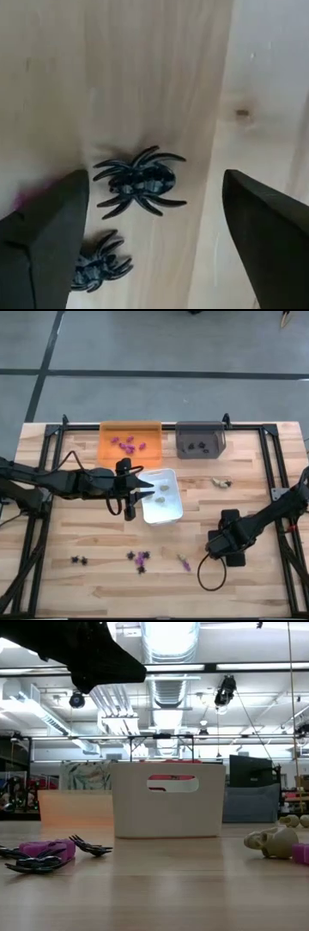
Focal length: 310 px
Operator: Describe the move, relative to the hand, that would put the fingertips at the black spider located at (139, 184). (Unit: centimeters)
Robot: 0.8cm to the left; 0.1cm up; 0.1cm forward.
